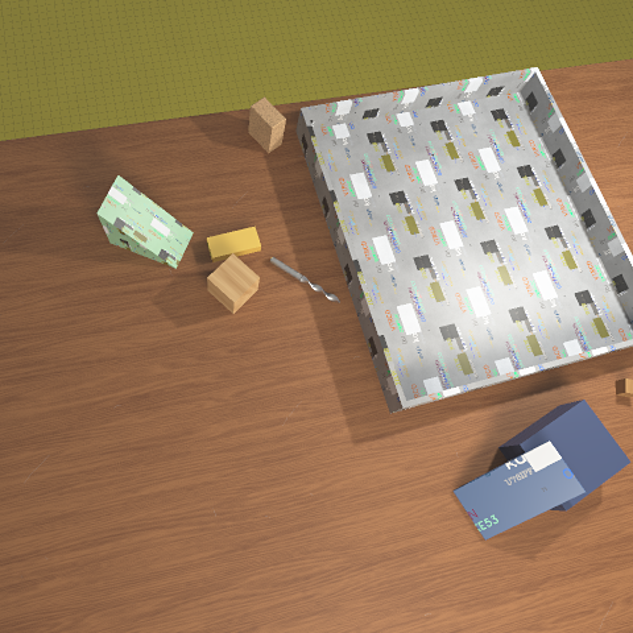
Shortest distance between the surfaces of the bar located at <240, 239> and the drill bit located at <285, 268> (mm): 18 mm
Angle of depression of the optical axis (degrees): 70°
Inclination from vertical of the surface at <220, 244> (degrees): 90°
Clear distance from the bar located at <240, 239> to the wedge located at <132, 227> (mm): 21 mm
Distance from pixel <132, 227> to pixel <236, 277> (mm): 137 mm
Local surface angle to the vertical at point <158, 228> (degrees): 49°
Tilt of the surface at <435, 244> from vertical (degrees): 90°
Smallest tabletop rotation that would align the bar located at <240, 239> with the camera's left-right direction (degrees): 19°
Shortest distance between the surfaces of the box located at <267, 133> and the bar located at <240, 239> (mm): 120 mm
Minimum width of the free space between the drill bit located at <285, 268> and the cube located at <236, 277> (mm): 37 mm
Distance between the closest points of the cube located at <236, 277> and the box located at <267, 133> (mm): 177 mm
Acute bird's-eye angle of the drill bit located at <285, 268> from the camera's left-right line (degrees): 31°
